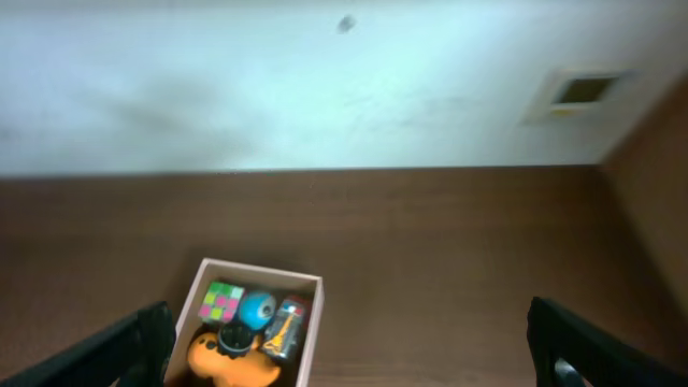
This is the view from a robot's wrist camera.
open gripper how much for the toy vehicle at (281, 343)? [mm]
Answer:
Approximately 43 mm.
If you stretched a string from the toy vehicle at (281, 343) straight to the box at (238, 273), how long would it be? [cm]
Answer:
Approximately 12.7 cm.
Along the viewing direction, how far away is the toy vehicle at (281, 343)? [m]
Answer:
Approximately 0.501 m.
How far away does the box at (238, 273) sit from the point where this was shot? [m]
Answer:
Approximately 0.550 m.
